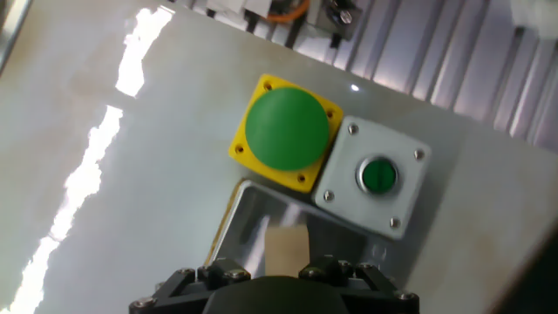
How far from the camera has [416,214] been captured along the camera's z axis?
350 mm

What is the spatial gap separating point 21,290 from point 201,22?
279 mm

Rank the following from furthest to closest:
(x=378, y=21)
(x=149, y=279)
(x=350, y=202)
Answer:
(x=378, y=21), (x=149, y=279), (x=350, y=202)

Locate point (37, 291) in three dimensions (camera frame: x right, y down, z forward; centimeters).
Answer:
(-20.7, 11.8, 33.6)

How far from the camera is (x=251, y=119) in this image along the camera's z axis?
0.27 meters

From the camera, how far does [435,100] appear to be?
36.0cm

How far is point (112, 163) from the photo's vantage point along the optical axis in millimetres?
345

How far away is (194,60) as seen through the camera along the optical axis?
1.157 ft

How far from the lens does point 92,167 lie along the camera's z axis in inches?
13.54

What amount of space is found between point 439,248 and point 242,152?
19.8cm

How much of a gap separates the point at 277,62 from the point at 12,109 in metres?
0.24

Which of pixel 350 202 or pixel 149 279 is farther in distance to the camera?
pixel 149 279

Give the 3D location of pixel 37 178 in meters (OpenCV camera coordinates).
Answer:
(-0.211, 0.021, 0.342)

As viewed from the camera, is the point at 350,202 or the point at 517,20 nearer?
the point at 350,202

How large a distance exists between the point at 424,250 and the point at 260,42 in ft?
0.78

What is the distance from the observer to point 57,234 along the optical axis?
33.9 cm

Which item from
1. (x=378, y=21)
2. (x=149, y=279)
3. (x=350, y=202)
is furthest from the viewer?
(x=378, y=21)

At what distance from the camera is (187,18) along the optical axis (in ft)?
1.17

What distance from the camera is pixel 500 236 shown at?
351 millimetres

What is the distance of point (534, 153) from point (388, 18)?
0.18 m

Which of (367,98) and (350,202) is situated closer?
(350,202)

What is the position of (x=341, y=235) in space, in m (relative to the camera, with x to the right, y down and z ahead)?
(0.045, 0.062, 0.297)

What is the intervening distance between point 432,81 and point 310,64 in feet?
0.37
